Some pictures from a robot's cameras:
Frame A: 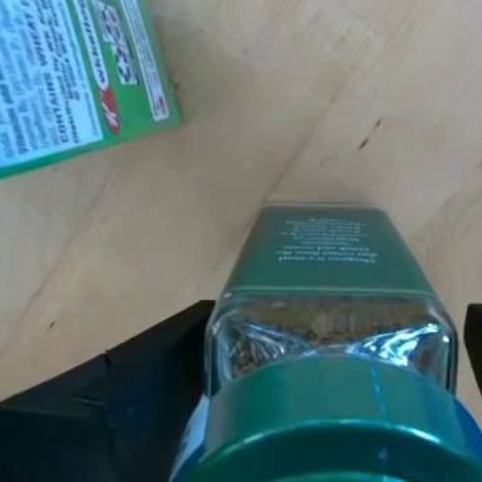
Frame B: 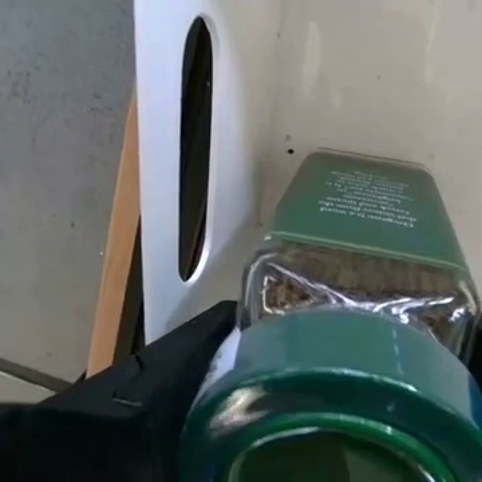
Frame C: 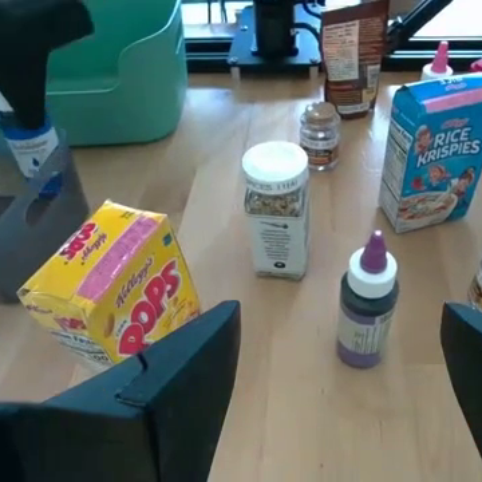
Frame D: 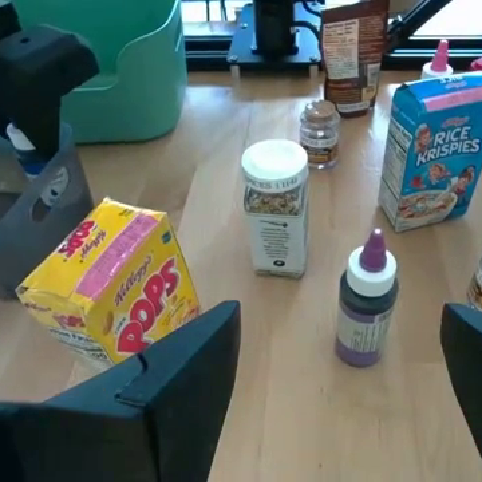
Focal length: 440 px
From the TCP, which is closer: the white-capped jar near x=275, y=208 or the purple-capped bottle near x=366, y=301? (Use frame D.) The purple-capped bottle.
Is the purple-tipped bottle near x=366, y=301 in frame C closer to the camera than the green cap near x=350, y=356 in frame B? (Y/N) N.
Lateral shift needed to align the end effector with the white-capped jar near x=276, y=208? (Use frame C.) Left by 27 mm.
